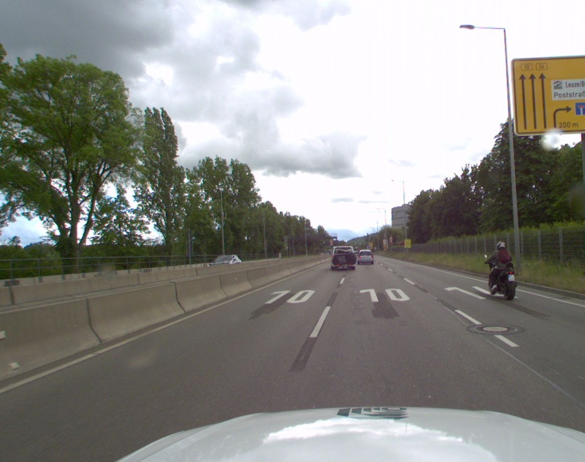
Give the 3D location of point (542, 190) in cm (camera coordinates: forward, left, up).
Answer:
(3631, -2344, 381)

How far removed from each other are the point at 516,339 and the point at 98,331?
23.1 feet

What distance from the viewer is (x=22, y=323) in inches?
256

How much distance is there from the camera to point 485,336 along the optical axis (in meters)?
6.70

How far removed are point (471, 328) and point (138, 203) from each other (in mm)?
51397

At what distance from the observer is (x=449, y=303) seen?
11.0 meters

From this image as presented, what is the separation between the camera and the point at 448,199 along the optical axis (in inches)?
2660

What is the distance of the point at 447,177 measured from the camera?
67.2m

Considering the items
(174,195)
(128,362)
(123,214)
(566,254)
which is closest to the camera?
(128,362)

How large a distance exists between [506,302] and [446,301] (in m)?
1.66

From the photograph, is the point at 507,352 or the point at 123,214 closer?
the point at 507,352

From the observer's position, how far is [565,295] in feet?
37.1

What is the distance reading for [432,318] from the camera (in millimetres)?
8809

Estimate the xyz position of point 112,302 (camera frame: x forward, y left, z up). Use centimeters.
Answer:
(862, 325, -133)

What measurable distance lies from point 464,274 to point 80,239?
96.9ft

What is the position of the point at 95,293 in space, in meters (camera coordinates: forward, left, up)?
(8.51, 3.49, -1.16)

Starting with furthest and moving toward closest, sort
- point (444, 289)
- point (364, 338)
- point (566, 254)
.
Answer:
1. point (566, 254)
2. point (444, 289)
3. point (364, 338)

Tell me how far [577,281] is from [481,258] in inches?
551

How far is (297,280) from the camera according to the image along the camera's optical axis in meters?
22.6

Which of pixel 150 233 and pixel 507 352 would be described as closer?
pixel 507 352

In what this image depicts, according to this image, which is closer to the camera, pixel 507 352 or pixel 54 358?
pixel 507 352

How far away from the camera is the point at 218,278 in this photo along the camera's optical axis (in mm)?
14615

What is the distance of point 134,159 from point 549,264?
30.9m
